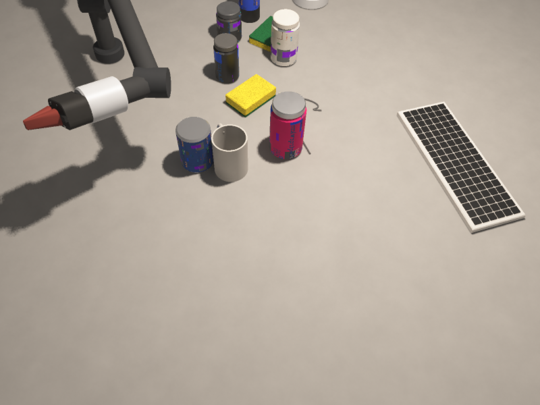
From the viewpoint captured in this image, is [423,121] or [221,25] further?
[221,25]

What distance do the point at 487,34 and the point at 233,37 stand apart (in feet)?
2.464

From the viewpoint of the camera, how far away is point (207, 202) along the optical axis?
107.9cm

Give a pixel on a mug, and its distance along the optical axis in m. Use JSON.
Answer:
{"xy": [230, 160], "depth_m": 1.050}

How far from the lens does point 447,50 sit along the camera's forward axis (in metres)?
1.390

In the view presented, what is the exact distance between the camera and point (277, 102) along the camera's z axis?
1.051 metres

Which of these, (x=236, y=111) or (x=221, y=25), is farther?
(x=221, y=25)

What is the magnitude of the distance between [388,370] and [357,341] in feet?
0.237

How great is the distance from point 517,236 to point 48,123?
944mm

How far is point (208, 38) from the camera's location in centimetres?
139.3

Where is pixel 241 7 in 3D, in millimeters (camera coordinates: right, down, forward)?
(-79, -550, 1403)

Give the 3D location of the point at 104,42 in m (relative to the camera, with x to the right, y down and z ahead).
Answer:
(-0.427, -0.411, 1.284)

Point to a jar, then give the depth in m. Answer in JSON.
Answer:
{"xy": [226, 58], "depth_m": 1.220}

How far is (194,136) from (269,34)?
1.600 ft

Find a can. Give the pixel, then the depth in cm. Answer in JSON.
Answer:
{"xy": [195, 144], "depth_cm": 104.1}

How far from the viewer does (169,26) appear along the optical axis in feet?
4.657

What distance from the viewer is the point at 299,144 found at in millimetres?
1121

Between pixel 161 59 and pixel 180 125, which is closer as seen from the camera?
pixel 180 125

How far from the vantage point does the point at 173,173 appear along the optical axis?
112.1 cm

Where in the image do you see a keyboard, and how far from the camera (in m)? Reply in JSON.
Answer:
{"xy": [460, 167], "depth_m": 1.129}

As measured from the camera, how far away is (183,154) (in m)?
1.080
